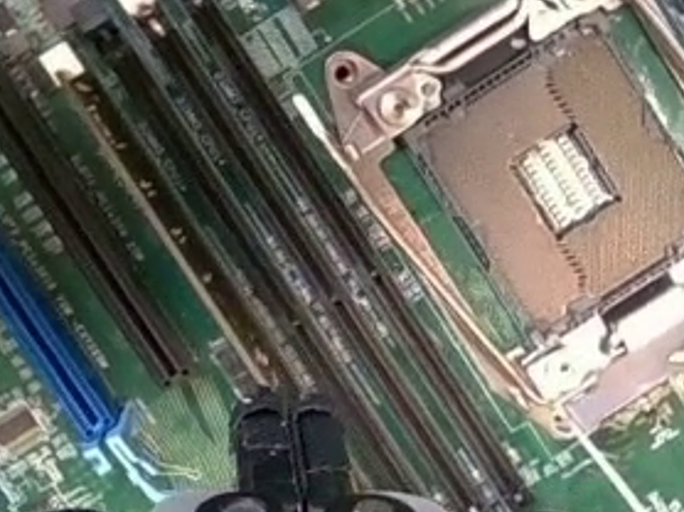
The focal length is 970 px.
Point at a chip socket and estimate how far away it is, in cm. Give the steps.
Position in the image: (572, 185)
Endpoints: (498, 76), (639, 287)
Apparent size = sqrt((639 - 498)**2 + (287 - 76)**2) = 254 px
True size ~ 5.7 cm
Depth = focal length * true size / apparent size = 970 * 5.7 / 254 = 21.8 cm
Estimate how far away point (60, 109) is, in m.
0.216
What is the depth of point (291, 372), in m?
0.218
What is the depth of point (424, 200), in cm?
21.6
